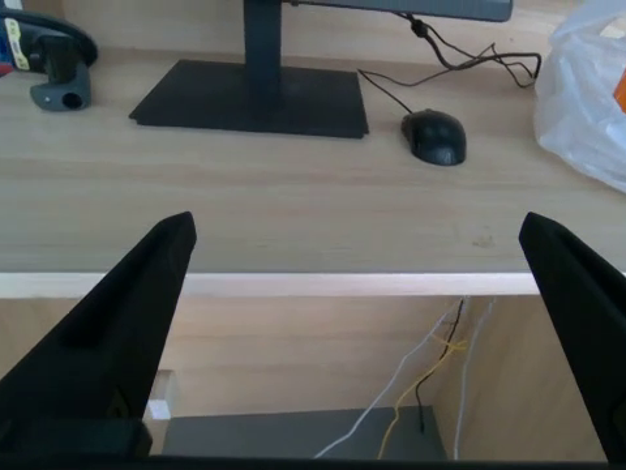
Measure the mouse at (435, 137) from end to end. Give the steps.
True size ≈ 5.4 cm
Endpoints: (406, 137), (464, 137)
Size in pixels = 464 − 406 = 58 px
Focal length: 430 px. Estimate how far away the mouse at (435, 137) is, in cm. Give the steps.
Depth = focal length × true size / size in pixels = 430 × 5.4 / 58 = 40.0 cm
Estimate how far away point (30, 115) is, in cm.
39.9
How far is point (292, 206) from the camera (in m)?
0.311
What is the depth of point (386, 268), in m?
0.263
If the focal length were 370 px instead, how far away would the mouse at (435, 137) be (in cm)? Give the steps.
Depth = focal length × true size / size in pixels = 370 × 5.4 / 58 = 34.4 cm
